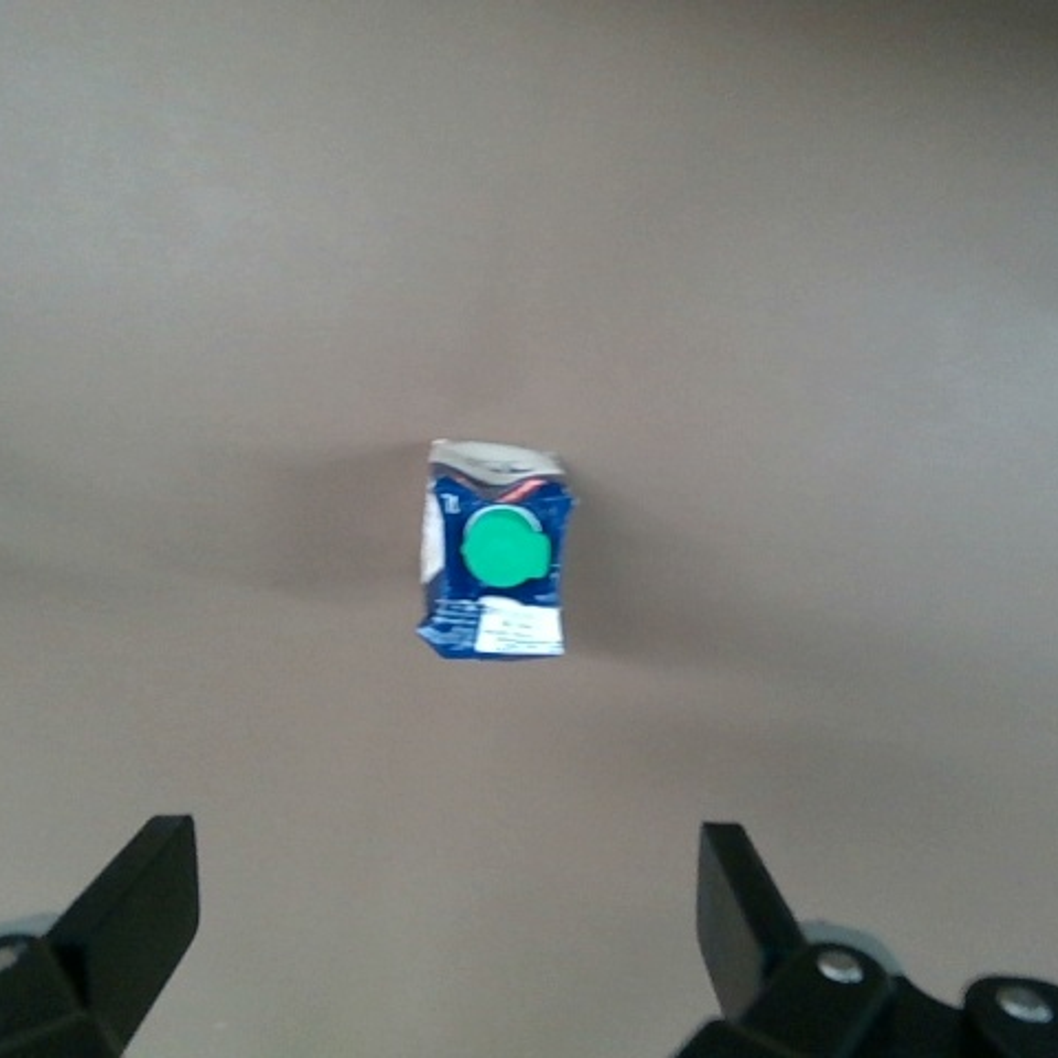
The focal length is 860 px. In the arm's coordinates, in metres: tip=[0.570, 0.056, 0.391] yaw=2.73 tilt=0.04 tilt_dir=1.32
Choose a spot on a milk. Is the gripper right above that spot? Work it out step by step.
Milk: at (494, 578)
Spot straight below the gripper: (478, 604)
Error right in the picture ≈ 0.007 m
Error up in the picture ≈ 0.012 m
Picture right, in the arm's axes = (cos(yaw), sin(yaw)) = (cos(2.73), sin(2.73)) = (-0.916, 0.400)
Picture up, in the arm's axes = (-sin(yaw), cos(yaw)) = (-0.400, -0.916)
Move = error right × picture right + error up × picture up = 0.007 × (-0.916, 0.400) + 0.012 × (-0.400, -0.916) = (-0.011, -0.008) m
New position = tip + move = (0.570, 0.056) + (-0.011, -0.008) = (0.559, 0.048) m
Length of the move = √((-0.011)² + (-0.008)²) = 0.014 m
Lined up (within 0.02 m)? 0.014 < 0.02, so yes
